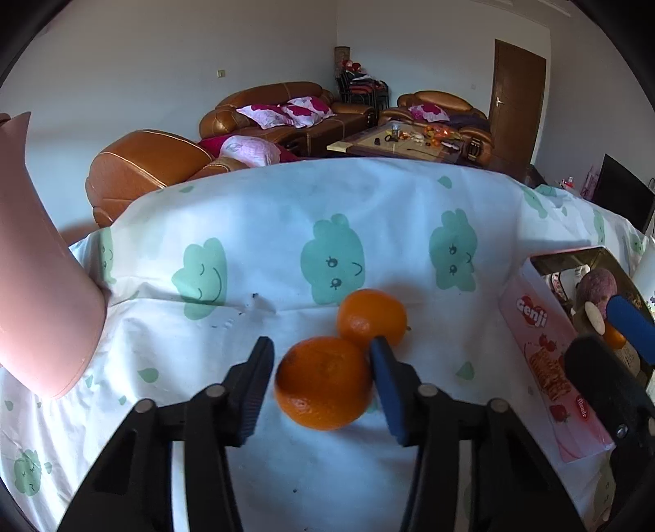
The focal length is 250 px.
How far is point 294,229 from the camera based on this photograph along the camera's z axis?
6.64 inches

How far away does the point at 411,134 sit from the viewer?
63.71 inches

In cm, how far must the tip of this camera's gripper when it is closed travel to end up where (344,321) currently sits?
1.8

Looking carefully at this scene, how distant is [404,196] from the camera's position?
0.553ft

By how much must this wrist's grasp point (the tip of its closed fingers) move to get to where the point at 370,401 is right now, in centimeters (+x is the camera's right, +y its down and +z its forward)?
(2.3, 2.2, -2.5)

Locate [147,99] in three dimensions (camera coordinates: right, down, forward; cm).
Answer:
(-143.8, -150.0, 128.2)

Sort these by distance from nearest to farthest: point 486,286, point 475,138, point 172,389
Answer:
point 172,389 < point 486,286 < point 475,138

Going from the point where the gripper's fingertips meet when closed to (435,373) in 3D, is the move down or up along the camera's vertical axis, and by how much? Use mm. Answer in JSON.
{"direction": "down", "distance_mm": 19}

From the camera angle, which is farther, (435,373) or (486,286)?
(486,286)

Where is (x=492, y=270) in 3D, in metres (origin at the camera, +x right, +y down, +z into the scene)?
(0.140, -0.007, 0.169)

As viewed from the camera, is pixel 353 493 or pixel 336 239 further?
pixel 336 239

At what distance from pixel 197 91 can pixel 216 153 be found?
1.490 meters

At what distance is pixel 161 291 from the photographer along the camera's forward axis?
0.545ft

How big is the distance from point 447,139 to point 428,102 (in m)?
1.837

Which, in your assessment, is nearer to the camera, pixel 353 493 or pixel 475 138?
pixel 353 493

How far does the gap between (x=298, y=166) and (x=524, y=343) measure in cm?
21.4

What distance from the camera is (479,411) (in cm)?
6.4

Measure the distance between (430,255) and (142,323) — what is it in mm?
213

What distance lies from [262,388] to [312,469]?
0.053 m

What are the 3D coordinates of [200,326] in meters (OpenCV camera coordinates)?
(-0.077, 0.030, 0.148)

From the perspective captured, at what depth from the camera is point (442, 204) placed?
16.6 cm

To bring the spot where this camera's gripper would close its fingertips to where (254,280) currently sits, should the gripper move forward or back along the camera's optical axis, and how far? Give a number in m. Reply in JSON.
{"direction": "forward", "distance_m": 0.043}

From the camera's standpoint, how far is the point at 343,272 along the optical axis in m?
0.176

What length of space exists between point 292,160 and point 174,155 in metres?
0.642

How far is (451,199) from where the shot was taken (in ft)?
0.545

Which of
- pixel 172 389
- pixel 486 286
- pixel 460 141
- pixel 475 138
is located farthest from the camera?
pixel 475 138

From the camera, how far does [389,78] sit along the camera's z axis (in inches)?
115.62
